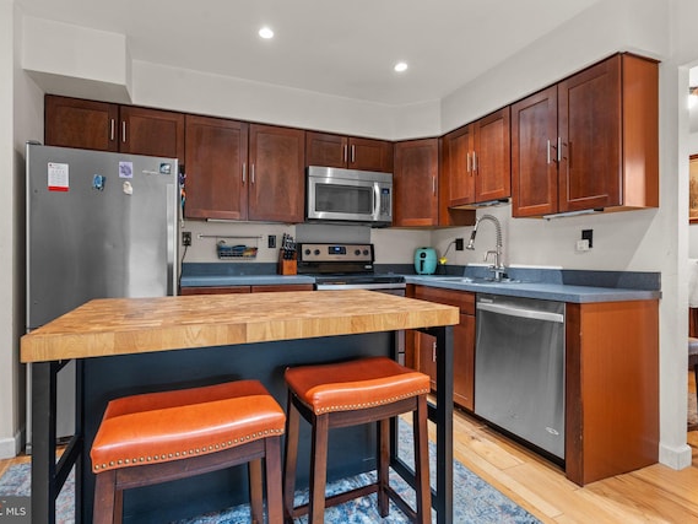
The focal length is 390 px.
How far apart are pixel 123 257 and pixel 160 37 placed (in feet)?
4.71

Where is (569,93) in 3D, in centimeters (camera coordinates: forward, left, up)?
(233, -128, 98)

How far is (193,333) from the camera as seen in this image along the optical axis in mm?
1011

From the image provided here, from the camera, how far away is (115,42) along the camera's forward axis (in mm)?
2491

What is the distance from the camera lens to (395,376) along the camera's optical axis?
1.32 m

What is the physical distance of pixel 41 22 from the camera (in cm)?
232

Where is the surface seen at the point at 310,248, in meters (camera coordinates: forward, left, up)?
(3.54, 0.35, 0.12)

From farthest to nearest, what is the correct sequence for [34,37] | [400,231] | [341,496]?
1. [400,231]
2. [34,37]
3. [341,496]

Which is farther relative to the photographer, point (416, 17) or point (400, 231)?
point (400, 231)

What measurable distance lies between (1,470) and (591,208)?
11.2ft

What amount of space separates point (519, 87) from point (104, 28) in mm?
2698

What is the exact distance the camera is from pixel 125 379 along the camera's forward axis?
1.37m

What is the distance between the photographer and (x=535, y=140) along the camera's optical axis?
2559mm

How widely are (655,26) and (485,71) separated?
107 centimetres

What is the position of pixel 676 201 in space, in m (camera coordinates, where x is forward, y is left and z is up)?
(2.07, -1.68, 0.31)

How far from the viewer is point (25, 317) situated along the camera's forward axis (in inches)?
88.0

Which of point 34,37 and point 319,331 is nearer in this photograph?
point 319,331

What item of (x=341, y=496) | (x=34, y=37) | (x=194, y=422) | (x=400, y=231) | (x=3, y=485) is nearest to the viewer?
(x=194, y=422)

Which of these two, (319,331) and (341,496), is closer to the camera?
(319,331)

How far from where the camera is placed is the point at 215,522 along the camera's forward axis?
155cm

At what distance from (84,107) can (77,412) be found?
7.55 ft

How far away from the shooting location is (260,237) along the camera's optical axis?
3.46m

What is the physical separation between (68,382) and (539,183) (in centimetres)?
308
